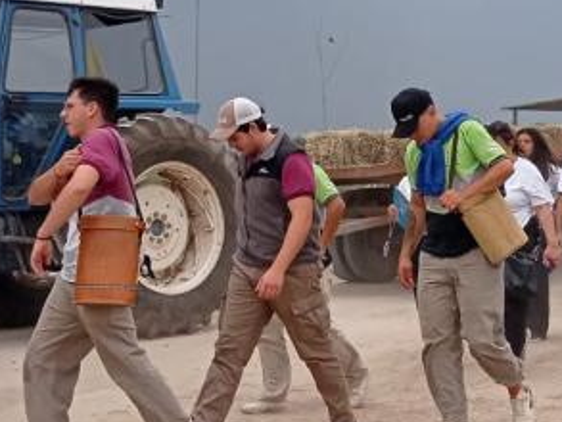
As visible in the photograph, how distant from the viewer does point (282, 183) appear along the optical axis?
5.69 metres

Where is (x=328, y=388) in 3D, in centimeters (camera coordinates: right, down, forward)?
(22, 82, 591)

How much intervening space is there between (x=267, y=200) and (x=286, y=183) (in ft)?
0.51

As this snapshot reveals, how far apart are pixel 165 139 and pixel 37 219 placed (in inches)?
42.1

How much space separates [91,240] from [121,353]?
49 cm

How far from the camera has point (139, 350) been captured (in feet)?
17.6

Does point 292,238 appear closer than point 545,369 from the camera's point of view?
Yes

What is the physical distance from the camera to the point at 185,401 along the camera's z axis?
282 inches

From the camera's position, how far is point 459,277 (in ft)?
19.2

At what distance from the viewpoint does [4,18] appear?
895cm

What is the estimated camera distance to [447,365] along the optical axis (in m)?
5.88

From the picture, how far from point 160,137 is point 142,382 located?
391 cm

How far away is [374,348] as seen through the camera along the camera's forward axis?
8735 millimetres

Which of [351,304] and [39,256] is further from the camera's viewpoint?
[351,304]

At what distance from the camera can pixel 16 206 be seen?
904 cm

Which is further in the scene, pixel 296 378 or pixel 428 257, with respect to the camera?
pixel 296 378

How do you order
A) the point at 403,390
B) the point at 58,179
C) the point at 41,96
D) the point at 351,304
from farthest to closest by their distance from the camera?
the point at 351,304 > the point at 41,96 > the point at 403,390 > the point at 58,179

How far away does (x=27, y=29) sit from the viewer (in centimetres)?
917

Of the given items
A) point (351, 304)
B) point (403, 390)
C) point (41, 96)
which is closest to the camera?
point (403, 390)

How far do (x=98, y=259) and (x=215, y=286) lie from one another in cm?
412

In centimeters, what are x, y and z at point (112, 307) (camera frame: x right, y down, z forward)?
(-69, 39, 530)

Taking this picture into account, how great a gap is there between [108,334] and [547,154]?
4606mm

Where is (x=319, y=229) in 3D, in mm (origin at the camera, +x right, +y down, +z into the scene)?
(186, 87, 6151)
